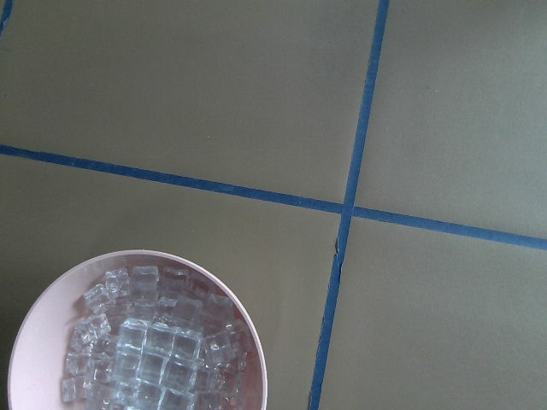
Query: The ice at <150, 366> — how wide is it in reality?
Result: My estimate is 0.021 m.
